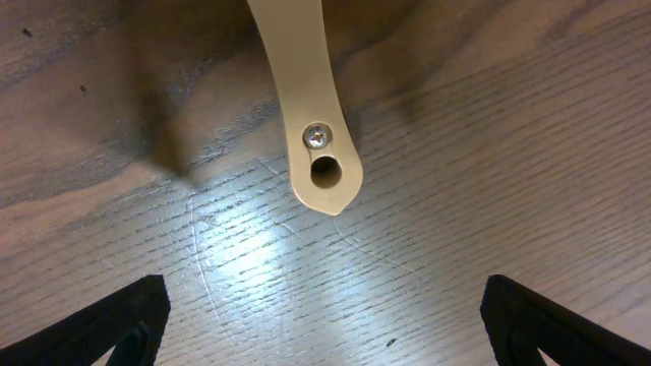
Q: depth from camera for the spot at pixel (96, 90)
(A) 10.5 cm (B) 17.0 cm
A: (A)
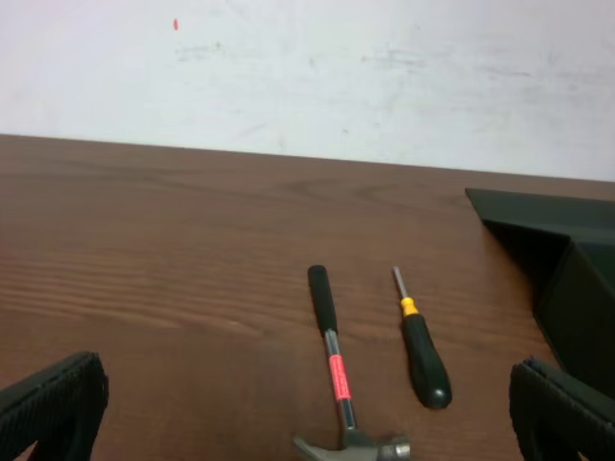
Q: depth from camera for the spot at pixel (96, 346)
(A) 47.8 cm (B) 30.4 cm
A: (B)
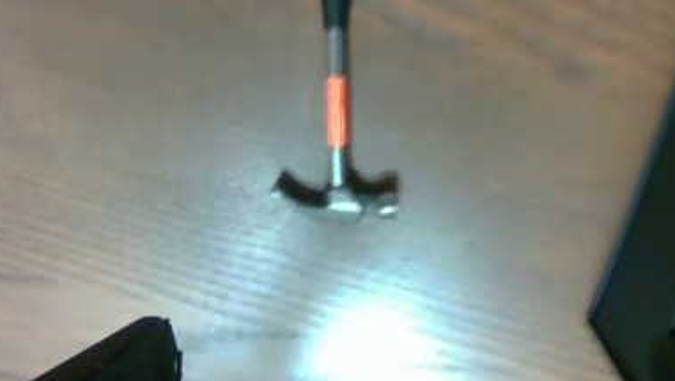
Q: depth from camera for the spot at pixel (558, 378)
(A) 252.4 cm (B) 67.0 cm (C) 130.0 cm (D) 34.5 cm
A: (D)
